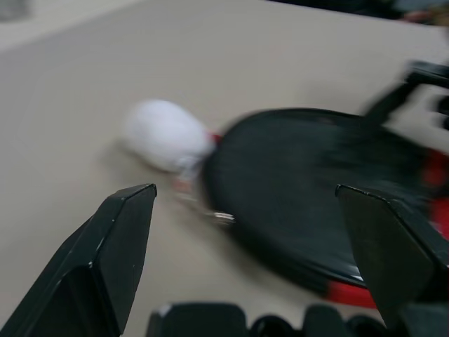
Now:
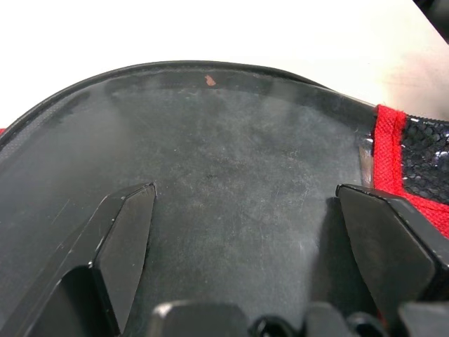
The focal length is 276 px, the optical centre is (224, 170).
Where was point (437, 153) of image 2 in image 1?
out of view
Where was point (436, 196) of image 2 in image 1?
out of view
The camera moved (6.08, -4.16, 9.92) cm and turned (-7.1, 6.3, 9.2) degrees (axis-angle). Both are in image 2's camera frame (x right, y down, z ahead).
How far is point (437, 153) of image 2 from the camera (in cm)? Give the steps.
In image 1: out of view, so can't triangulate
Depth by eye ≈ 11.5 cm
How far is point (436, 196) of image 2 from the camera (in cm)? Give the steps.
In image 1: out of view, so can't triangulate
Depth by eye ≈ 10.4 cm
